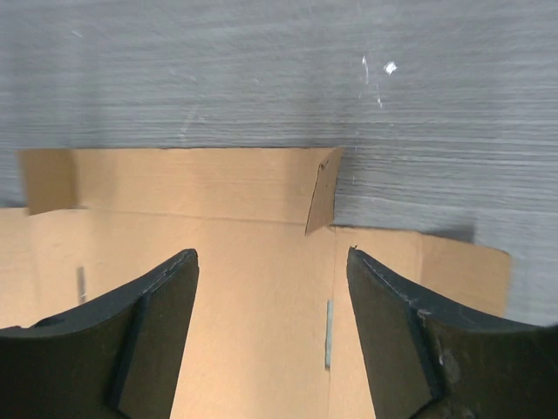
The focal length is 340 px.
between the spot at column 323, row 161 and the spot at column 217, row 394 which is further from camera
Format: JSON -> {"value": "spot at column 217, row 394"}
which one closer to camera, the spot at column 248, row 219 or the spot at column 520, row 253? Format: JSON -> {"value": "spot at column 520, row 253"}
Not the pixel distance, the real one: how far is the spot at column 301, row 177 from the spot at column 389, row 389 (mm)? Format: JSON -> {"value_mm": 189}
How far away from the viewer does the spot at column 535, row 312 sit (mm)? Format: JSON -> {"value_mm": 231}
Guess how far the spot at column 389, row 389 is from the lens. (in mm) Format: JSON -> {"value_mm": 97}
